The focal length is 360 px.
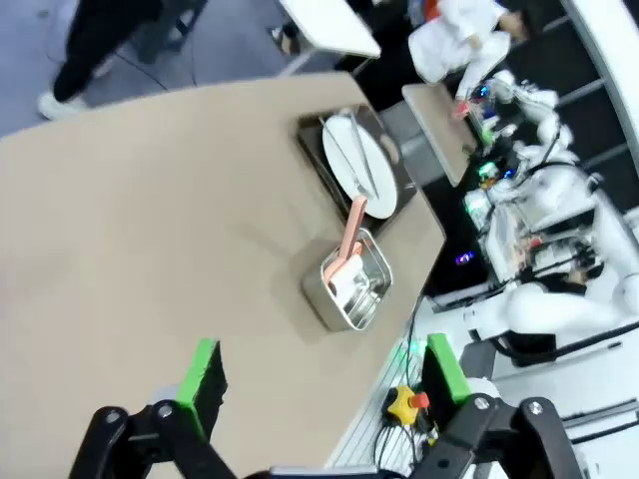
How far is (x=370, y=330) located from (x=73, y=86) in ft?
4.494

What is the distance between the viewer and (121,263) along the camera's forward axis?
36.7 cm

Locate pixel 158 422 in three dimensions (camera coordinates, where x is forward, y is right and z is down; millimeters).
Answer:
(89, -46, 51)

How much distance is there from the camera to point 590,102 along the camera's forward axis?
3.338 metres

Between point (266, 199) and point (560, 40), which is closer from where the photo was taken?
point (266, 199)

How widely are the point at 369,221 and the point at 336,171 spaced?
0.452ft

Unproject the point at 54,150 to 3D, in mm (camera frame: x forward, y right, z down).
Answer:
(337, -311, -112)

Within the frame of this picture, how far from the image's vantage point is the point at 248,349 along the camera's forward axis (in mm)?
455

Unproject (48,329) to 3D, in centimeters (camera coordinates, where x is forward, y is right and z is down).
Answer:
(28.1, -26.7, 8.4)

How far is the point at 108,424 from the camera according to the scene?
8.3 centimetres

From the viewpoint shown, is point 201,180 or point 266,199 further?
point 266,199

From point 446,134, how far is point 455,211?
0.568 m

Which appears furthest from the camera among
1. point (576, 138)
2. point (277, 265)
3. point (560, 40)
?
point (576, 138)

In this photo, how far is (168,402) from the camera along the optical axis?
9.6 cm

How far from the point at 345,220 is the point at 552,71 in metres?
4.505

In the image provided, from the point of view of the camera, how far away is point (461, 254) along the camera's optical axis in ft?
8.636

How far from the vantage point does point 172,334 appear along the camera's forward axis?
386 millimetres

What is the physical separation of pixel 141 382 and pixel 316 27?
44.76 inches

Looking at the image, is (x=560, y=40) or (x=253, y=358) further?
(x=560, y=40)

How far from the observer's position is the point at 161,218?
0.427 m

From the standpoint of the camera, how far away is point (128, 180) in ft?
1.332

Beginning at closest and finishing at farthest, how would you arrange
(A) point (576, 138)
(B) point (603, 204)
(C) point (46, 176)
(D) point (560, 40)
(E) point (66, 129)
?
(C) point (46, 176) < (E) point (66, 129) < (B) point (603, 204) < (D) point (560, 40) < (A) point (576, 138)

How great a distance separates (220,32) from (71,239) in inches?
91.61
